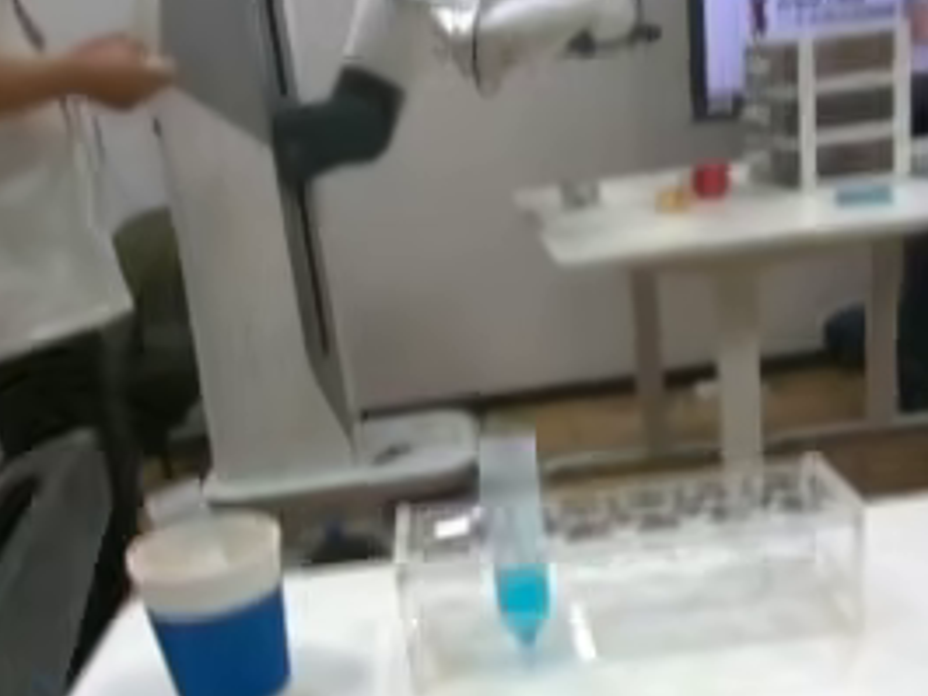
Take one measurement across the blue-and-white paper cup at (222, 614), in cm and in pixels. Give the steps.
Actual span ~ 6.5 cm
Edges: (152, 621), (285, 609)
Span in pixels = sqrt((285 - 152)**2 + (621 - 609)**2) = 134 px
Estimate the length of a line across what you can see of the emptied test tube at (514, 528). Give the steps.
Actual span ~ 11.1 cm
Edges: (505, 435), (526, 643)
Span in pixels = sqrt((526 - 505)**2 + (643 - 435)**2) = 209 px
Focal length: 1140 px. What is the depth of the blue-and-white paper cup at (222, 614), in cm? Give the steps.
Depth = focal length * actual span / span in pixels = 1140 * 6.5 / 134 = 55.3 cm
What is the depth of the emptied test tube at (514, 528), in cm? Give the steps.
Depth = focal length * actual span / span in pixels = 1140 * 11.1 / 209 = 60.5 cm
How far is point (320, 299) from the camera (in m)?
2.219
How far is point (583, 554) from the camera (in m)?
0.606
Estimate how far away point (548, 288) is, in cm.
355.7
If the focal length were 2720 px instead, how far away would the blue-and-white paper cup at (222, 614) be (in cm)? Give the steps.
Depth = focal length * actual span / span in pixels = 2720 * 6.5 / 134 = 131.9 cm
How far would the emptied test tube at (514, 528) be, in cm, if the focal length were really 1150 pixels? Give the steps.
Depth = focal length * actual span / span in pixels = 1150 * 11.1 / 209 = 61.1 cm
